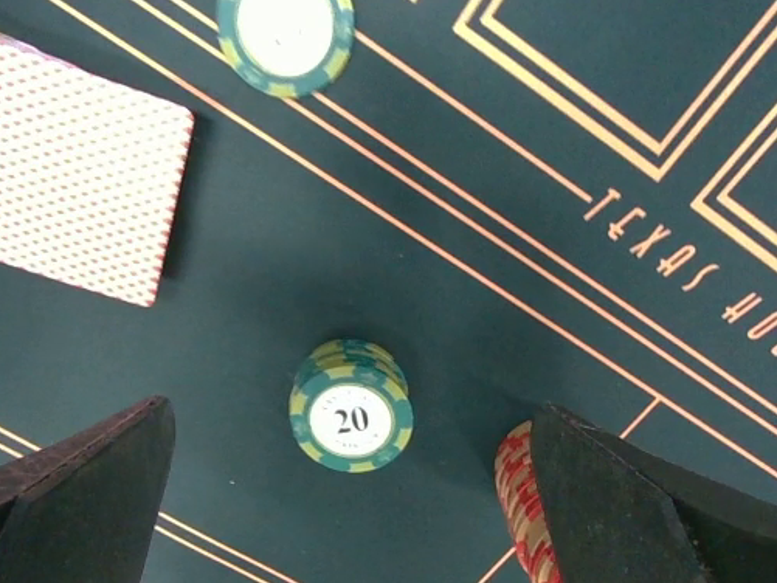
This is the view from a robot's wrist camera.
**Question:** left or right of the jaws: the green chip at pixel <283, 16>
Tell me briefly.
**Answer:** Left, I think.

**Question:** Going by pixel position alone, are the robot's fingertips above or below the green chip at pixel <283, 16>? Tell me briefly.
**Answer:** In the picture, the robot's fingertips are below the green chip at pixel <283, 16>.

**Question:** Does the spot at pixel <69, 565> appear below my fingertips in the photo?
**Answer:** Yes.

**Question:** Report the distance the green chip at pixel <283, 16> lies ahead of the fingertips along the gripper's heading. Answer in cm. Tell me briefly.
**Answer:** 9.9 cm in the pointing direction.

